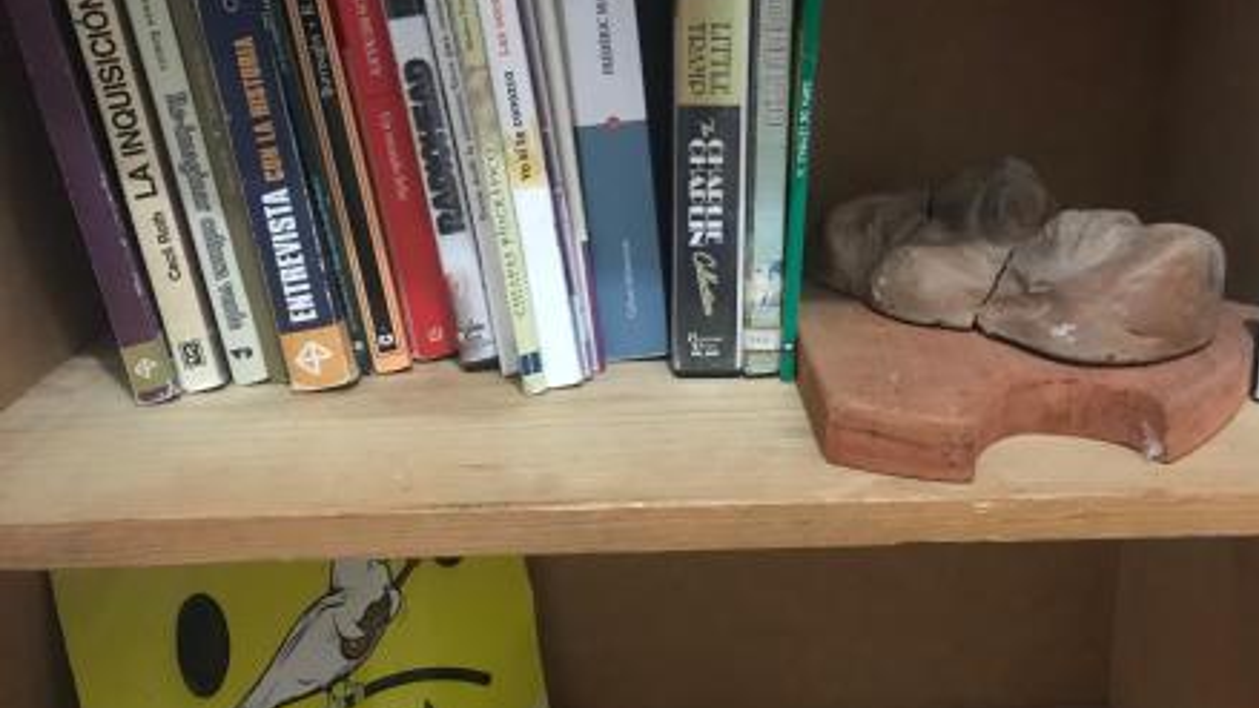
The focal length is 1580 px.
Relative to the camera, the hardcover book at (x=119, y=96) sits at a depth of 24.4 inches.
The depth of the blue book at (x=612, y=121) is 25.1 inches.
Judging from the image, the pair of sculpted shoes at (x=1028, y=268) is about 6.5 inches long.
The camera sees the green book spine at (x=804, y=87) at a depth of 24.8 inches.
